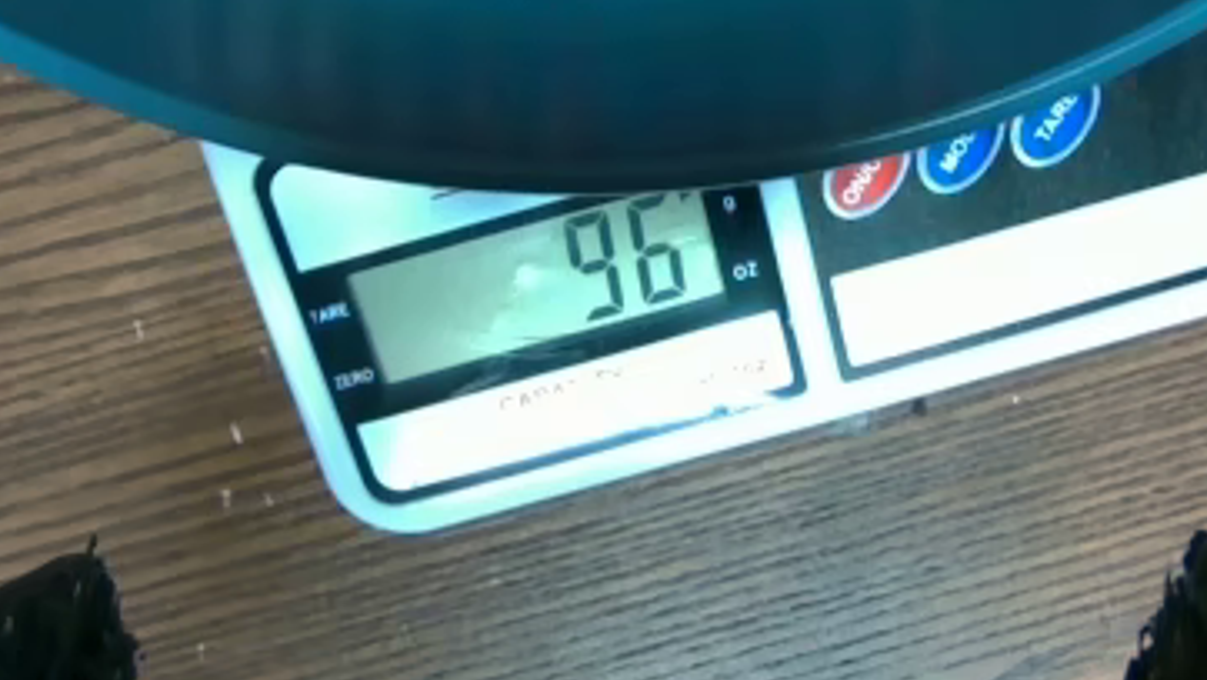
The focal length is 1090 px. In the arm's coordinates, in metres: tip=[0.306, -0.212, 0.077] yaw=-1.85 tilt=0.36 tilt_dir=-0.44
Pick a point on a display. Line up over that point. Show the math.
Display: pixel (608, 265)
Spot straight below the gripper: (627, 418)
Gap right in the picture: about -0.003 m
Gap up in the picture: about 0.024 m
Picture right, in the arm's axes = (cos(yaw), sin(yaw)) = (cos(-1.85), sin(-1.85)) = (-0.276, -0.961)
Picture up, in the arm's axes = (-sin(yaw), cos(yaw)) = (0.961, -0.276)
Move = gap right * picture right + gap up * picture up = -0.003 * (-0.276, -0.961) + 0.024 * (0.961, -0.276) = (0.024, -0.004) m
Target = tip + move = (0.306, -0.212) + (0.024, -0.004) = (0.330, -0.216) m
Distance to move = sqrt(0.024^2 + (-0.004)^2) = 0.024 m
Lined up already (within 0.02 m)? 0.024 >= 0.02, so no
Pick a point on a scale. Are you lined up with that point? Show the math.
Scale: pixel (541, 341)
Spot straight below the gripper: (627, 418)
Gap right in the picture: about -0.013 m
Gap up in the picture: about 0.012 m
Picture right, in the arm's axes = (cos(yaw), sin(yaw)) = (cos(-1.85), sin(-1.85)) = (-0.276, -0.961)
Picture up, in the arm's axes = (-sin(yaw), cos(yaw)) = (0.961, -0.276)
Move = gap right * picture right + gap up * picture up = -0.013 * (-0.276, -0.961) + 0.012 * (0.961, -0.276) = (0.015, 0.009) m
Target = tip + move = (0.306, -0.212) + (0.015, 0.009) = (0.321, -0.203) m
Distance to move = sqrt(0.015^2 + 0.009^2) = 0.017 m
Lined up (within 0.02 m)? 0.017 < 0.02, so yes
